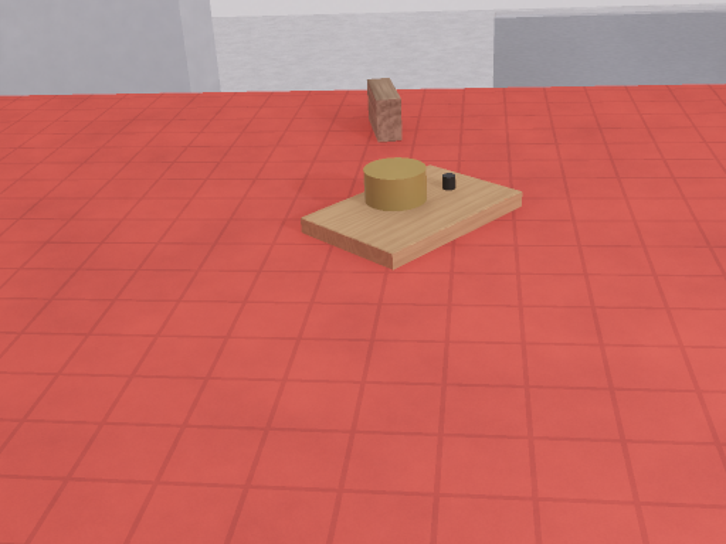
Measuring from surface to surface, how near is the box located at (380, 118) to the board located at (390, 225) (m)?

0.085

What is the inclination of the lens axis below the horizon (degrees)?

27

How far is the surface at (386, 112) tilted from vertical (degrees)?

0

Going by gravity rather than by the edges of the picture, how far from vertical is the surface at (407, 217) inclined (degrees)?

89

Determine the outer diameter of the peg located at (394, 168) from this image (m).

0.039

